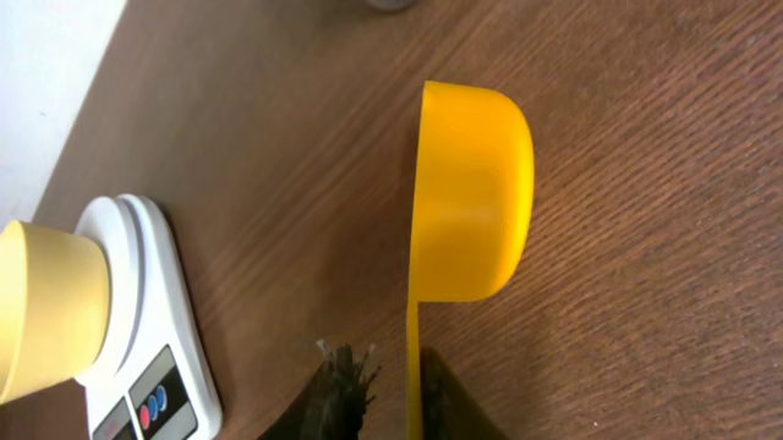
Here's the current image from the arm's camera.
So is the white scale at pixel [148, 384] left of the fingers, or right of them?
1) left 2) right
1) left
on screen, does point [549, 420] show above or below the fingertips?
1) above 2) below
2) below
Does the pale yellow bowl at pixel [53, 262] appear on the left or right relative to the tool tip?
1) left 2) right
1) left
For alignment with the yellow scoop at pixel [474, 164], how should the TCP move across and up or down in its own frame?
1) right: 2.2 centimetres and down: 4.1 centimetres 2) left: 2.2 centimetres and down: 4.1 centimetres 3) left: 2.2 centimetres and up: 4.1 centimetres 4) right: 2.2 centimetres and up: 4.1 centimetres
4) right: 2.2 centimetres and up: 4.1 centimetres
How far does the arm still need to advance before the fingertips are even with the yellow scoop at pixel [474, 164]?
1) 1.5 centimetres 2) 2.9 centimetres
2) 2.9 centimetres
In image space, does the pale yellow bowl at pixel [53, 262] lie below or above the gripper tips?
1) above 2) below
1) above
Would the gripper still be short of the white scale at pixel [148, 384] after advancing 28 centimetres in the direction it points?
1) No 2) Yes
1) No
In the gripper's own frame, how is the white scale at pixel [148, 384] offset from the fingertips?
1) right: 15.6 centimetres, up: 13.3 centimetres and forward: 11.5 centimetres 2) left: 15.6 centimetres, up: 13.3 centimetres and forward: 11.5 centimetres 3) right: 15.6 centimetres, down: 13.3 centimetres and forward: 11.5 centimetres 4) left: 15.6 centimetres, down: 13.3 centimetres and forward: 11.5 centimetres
4) left: 15.6 centimetres, down: 13.3 centimetres and forward: 11.5 centimetres
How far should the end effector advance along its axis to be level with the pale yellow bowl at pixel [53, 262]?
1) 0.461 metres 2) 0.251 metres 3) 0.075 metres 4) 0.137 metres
4) 0.137 metres
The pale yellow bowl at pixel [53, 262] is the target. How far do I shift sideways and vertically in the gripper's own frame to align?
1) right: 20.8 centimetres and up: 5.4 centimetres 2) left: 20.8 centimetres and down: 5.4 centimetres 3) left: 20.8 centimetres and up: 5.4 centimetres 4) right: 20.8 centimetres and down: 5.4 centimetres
2) left: 20.8 centimetres and down: 5.4 centimetres
